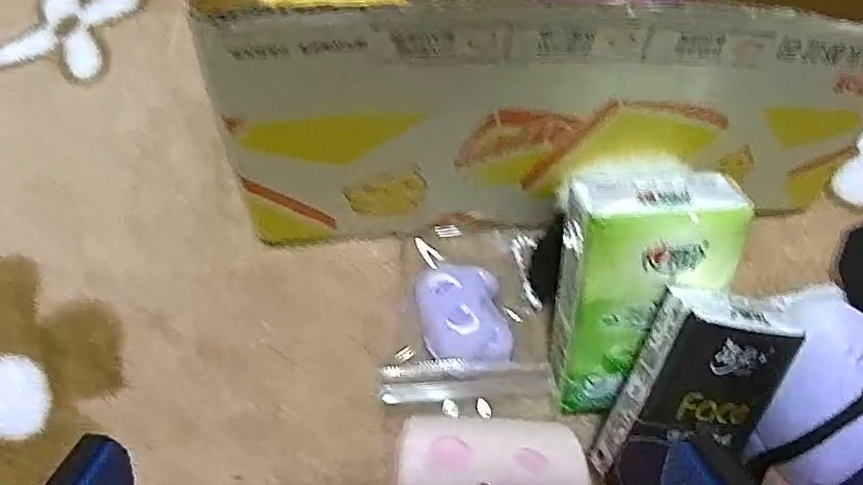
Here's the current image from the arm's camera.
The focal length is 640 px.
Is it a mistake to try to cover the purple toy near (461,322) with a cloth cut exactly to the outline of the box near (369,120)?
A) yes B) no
B)
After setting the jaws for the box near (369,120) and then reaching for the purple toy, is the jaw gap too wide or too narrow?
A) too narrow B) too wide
B)
